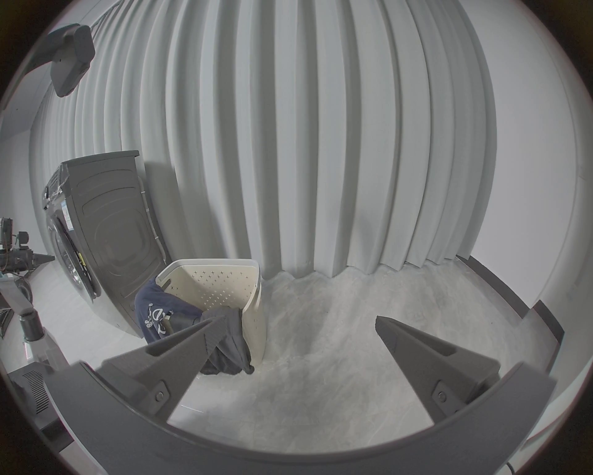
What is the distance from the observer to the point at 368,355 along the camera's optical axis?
527mm

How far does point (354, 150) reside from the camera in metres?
0.706

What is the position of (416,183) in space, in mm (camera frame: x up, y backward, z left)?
(290, -730, -654)

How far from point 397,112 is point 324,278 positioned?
39.60 inches

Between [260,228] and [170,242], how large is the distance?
0.607 metres

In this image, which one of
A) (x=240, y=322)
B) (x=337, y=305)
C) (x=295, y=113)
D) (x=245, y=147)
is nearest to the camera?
(x=240, y=322)

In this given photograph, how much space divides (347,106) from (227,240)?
89.7cm

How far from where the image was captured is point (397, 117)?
1.905ft

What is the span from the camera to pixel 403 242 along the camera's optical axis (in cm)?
89.2

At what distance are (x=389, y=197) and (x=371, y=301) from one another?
563 millimetres

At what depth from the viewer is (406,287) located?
85.3 centimetres

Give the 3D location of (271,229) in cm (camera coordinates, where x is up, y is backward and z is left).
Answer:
(4.0, -86.3, 13.9)

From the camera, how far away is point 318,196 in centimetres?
82.6

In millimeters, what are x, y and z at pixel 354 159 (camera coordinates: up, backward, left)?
(383, -724, -282)

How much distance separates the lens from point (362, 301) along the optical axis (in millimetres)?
798

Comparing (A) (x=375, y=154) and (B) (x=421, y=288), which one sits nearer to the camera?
(A) (x=375, y=154)

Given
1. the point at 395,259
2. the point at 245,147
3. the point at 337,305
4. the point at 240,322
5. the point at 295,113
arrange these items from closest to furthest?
the point at 240,322 < the point at 295,113 < the point at 245,147 < the point at 337,305 < the point at 395,259

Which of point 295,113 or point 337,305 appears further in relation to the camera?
point 337,305

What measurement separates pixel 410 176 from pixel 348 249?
0.560 m

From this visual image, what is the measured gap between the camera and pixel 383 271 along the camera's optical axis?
102.4 cm

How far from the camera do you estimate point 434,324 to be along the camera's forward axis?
59.1 cm

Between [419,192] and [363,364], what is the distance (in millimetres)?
884

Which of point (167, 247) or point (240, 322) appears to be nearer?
point (240, 322)
